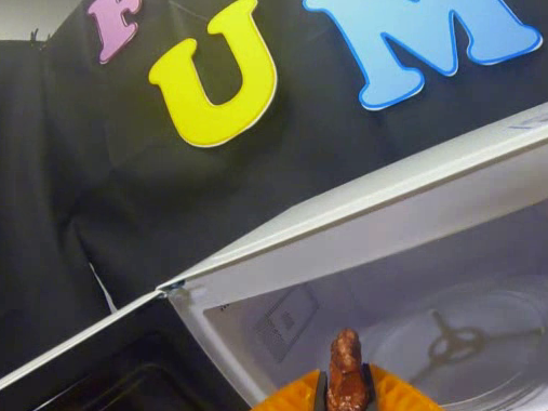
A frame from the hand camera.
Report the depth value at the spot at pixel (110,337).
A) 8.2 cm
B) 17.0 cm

B)

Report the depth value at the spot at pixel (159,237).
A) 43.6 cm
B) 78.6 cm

B)

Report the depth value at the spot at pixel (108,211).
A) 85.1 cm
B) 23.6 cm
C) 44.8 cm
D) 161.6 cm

A)

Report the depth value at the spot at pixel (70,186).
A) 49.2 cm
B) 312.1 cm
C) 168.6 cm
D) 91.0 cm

D)

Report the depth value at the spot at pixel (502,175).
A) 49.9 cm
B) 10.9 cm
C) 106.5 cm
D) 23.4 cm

B)

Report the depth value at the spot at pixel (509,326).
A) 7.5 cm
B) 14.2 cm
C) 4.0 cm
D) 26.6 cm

D)

